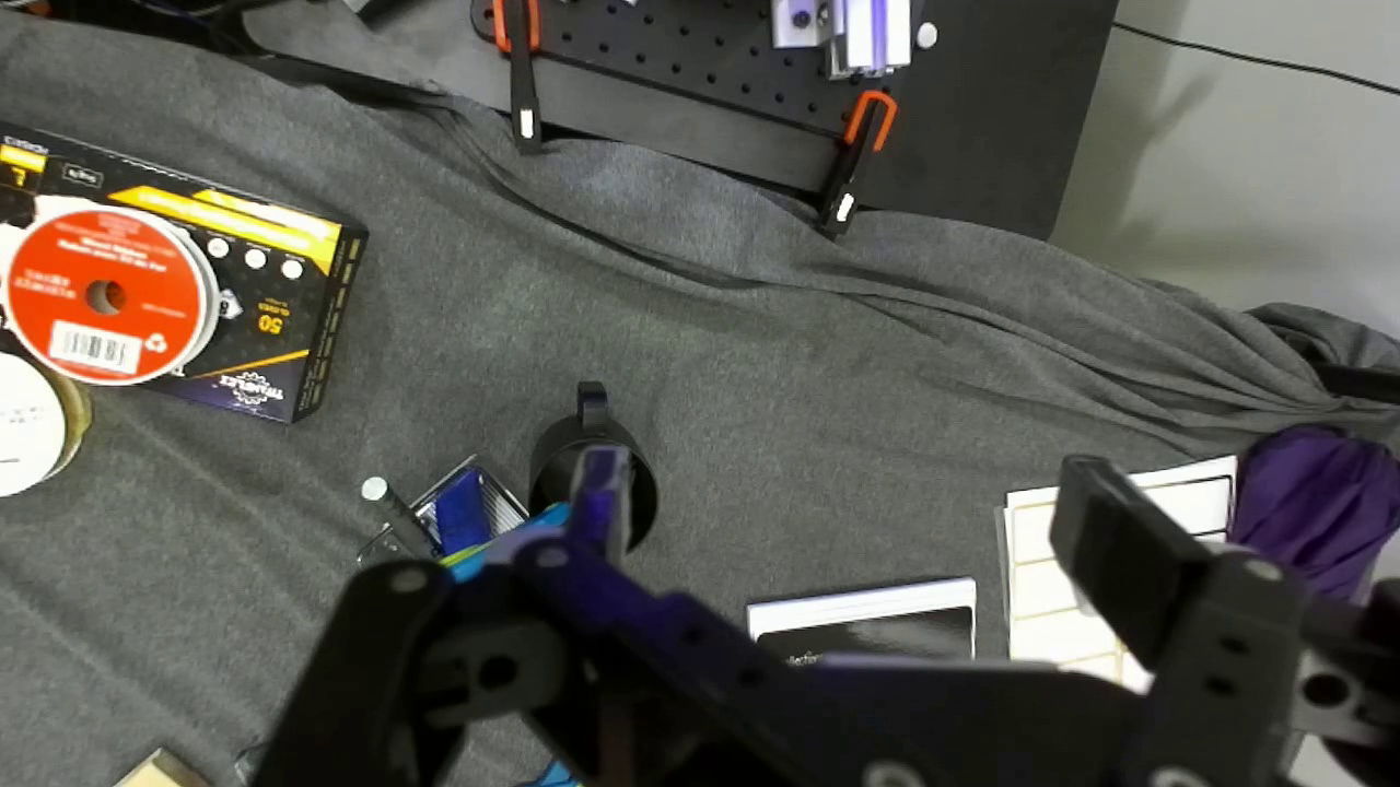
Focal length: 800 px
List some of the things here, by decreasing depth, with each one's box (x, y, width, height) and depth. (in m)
1. purple cloth bag: [1229, 425, 171, 174], 0.708 m
2. black orange clamp: [817, 90, 81, 147], 0.582 m
3. black mug: [528, 381, 130, 170], 0.552 m
4. blue eraser: [435, 470, 56, 85], 0.549 m
5. black marker: [361, 477, 75, 82], 0.490 m
6. small cardboard box: [0, 120, 368, 303], 0.487 m

